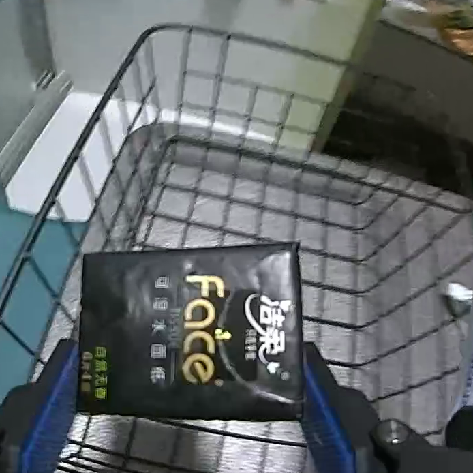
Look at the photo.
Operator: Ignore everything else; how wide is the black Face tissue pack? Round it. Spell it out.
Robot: six centimetres
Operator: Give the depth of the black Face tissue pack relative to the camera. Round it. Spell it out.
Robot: eleven centimetres
